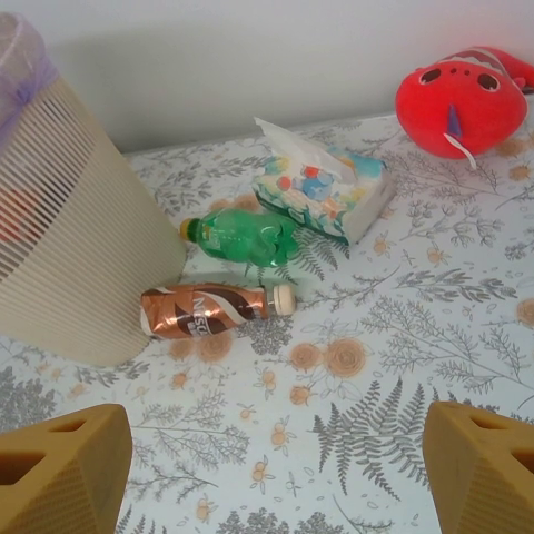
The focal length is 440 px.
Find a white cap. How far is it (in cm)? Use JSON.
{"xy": [285, 299], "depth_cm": 45.2}
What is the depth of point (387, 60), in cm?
55.8
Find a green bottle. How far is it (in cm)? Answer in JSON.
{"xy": [230, 234], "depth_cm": 48.8}
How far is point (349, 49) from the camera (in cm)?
55.3
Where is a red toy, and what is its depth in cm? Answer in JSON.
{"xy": [460, 105], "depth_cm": 42.6}
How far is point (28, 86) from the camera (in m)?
0.334
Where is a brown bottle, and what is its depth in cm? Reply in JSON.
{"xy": [176, 312], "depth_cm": 45.6}
